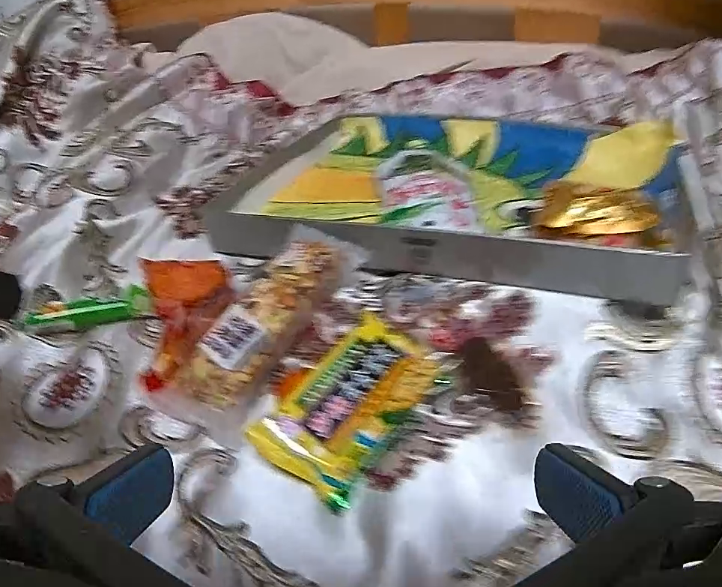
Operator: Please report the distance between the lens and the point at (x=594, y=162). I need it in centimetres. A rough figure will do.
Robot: 48 centimetres
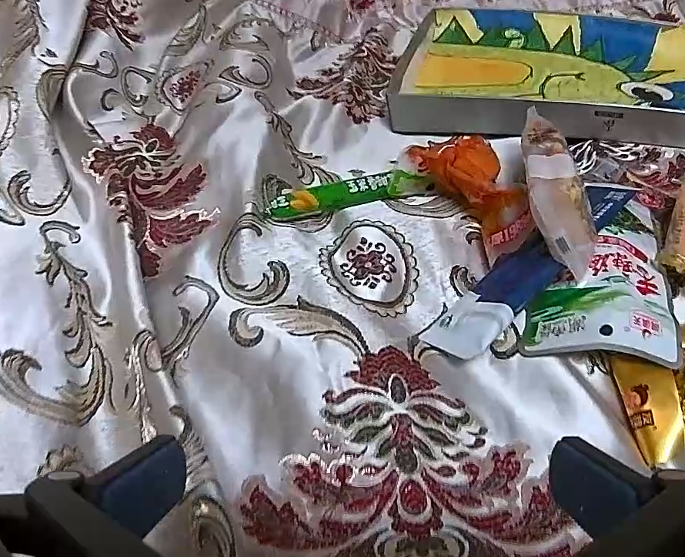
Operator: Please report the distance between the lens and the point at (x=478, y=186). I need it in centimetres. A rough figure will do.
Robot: 34 centimetres
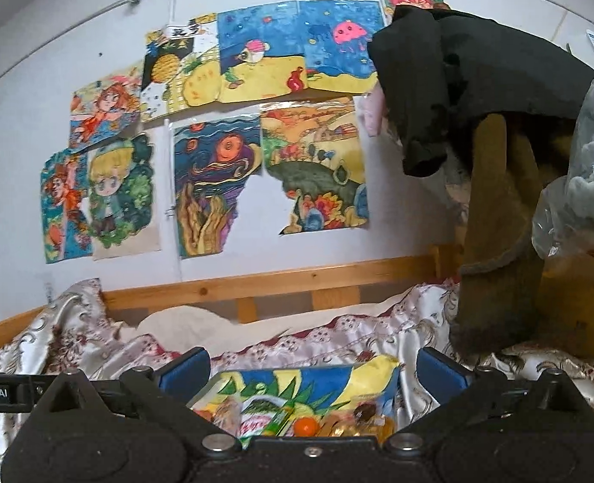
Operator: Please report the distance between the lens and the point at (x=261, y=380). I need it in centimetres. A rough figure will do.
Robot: 57 centimetres
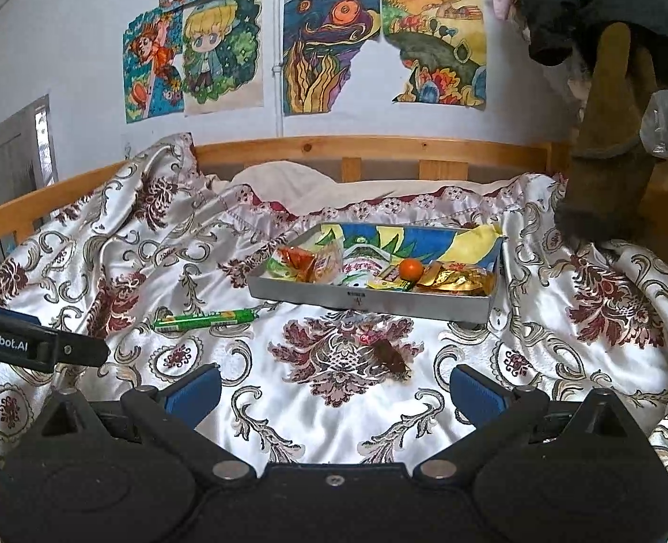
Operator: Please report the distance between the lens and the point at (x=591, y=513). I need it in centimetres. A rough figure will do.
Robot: 3 centimetres
